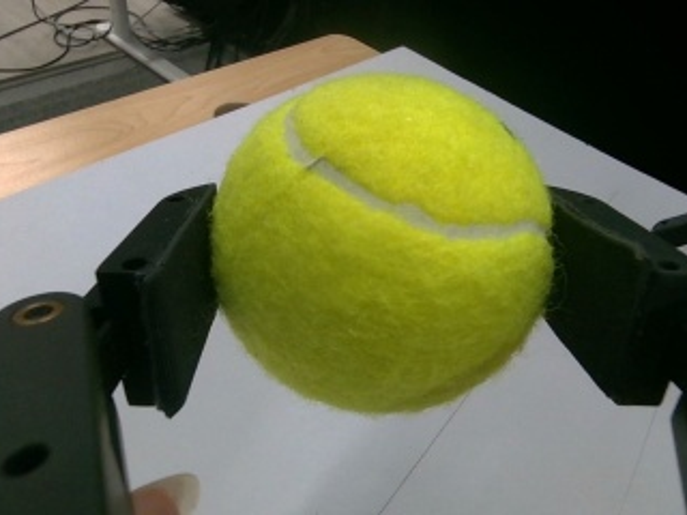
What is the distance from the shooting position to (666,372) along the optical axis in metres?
0.081

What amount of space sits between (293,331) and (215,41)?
6.997ft

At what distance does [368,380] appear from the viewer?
0.272 feet

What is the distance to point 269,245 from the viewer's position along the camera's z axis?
8.2 centimetres

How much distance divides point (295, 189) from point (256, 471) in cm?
17.8

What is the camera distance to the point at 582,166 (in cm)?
46.6

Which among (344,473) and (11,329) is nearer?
(11,329)

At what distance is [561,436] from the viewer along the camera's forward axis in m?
0.258

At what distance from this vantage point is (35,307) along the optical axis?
74 mm

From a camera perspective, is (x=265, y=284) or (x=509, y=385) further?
(x=509, y=385)

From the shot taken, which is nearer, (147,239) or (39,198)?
(147,239)

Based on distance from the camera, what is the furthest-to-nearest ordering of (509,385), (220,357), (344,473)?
(509,385)
(220,357)
(344,473)

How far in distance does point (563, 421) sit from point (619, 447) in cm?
3.3

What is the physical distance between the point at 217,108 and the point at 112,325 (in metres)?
0.420

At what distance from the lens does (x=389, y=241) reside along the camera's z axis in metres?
0.075

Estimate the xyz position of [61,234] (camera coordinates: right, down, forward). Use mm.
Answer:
(-176, -14, 288)

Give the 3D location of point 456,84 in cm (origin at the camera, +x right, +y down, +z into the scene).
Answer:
(13.0, -20.0, 53.5)

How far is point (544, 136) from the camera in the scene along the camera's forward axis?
0.494 m

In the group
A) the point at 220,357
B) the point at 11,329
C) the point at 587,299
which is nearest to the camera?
the point at 11,329

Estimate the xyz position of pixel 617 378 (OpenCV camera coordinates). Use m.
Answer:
(0.049, 0.022, 0.083)

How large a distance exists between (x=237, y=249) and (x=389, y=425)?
0.185m

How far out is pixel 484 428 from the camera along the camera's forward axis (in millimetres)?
253

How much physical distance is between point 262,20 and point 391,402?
185.7 centimetres
